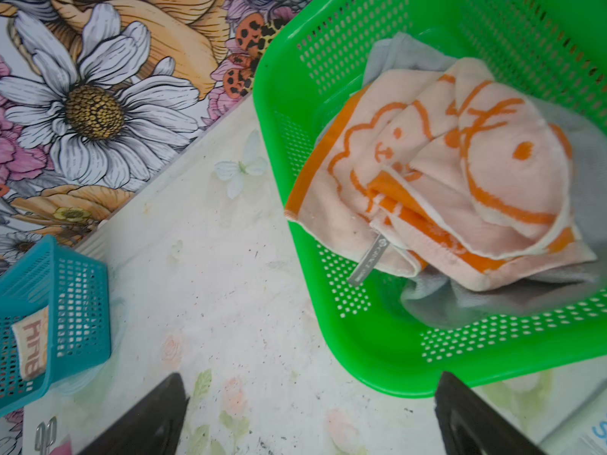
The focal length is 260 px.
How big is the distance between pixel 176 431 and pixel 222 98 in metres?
0.509

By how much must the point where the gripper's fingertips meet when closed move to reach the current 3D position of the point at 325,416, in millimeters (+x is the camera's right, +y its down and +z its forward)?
(25, 154, 198)

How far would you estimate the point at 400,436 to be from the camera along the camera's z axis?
0.822ft

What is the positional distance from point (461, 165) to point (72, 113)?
0.561m

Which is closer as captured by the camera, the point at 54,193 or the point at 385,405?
the point at 385,405

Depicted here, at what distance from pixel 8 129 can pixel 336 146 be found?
1.698ft

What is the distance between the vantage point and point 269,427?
0.318m

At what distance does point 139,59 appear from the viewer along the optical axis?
398 millimetres

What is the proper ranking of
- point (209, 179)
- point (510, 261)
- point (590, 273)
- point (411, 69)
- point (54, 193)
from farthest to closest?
point (54, 193) > point (209, 179) > point (411, 69) > point (510, 261) > point (590, 273)

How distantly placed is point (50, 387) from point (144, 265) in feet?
0.695

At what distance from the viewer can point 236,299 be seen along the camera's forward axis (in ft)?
1.261

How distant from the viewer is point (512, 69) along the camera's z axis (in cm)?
24.4

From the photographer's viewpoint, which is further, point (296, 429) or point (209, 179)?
point (209, 179)

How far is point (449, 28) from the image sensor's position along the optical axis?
1.000 ft

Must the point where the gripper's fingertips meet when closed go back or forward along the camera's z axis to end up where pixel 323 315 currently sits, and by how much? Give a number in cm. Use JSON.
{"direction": "forward", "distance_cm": 12.3}

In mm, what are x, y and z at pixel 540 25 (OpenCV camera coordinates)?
(188, -150, 204)

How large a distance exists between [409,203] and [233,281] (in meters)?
0.287

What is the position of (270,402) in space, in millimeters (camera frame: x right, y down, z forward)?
(-42, 214, 325)

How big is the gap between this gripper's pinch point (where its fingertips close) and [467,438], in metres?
0.051

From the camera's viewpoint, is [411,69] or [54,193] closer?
[411,69]

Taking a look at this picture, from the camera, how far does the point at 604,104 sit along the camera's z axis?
0.178 meters

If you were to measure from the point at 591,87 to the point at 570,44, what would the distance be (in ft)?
0.110

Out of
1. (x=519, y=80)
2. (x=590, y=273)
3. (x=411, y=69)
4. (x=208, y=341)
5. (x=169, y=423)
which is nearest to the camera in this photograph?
(x=169, y=423)

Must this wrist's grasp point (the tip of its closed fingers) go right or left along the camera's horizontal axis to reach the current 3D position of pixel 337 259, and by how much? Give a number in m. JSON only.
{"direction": "right", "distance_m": 0.032}

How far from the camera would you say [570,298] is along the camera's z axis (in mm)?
169

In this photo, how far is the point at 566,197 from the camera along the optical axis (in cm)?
14.7

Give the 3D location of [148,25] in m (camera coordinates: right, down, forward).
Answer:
(-0.211, -0.257, 0.369)
